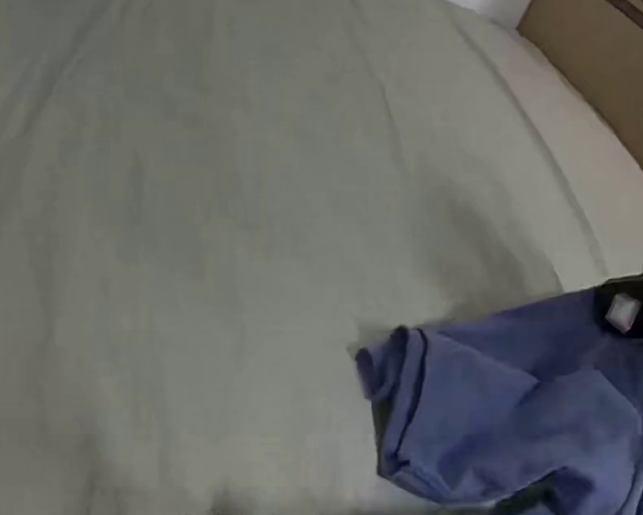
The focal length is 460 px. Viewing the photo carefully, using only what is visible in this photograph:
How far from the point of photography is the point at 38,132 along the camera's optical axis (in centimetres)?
26.7

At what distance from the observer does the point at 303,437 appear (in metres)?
0.20

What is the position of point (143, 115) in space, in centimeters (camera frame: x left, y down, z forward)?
(12.2, -10.6, 30.8)

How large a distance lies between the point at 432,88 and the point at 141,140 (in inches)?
13.34

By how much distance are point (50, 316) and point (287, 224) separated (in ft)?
0.48

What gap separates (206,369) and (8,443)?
96 mm

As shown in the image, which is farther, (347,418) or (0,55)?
(0,55)

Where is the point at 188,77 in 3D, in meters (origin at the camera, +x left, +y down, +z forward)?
(0.102, -0.152, 0.358)

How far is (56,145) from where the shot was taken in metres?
0.26

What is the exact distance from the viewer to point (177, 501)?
6.45 inches

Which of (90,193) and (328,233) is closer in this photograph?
(90,193)

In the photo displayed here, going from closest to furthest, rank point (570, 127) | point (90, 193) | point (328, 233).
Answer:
point (90, 193) → point (328, 233) → point (570, 127)

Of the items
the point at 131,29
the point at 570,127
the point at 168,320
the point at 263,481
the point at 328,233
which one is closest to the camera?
the point at 263,481

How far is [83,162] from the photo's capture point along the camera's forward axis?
26.1 centimetres

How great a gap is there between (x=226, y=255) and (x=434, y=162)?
22.0cm

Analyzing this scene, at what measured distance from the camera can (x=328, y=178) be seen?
1.066 feet

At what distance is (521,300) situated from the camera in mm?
321

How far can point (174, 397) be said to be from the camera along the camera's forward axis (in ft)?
0.63

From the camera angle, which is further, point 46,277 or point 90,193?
point 90,193

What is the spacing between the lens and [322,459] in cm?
19.9

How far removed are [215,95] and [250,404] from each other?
0.821 ft

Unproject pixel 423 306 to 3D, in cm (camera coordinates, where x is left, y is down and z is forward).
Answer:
(-6.3, 2.8, 28.0)

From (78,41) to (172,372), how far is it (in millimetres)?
333
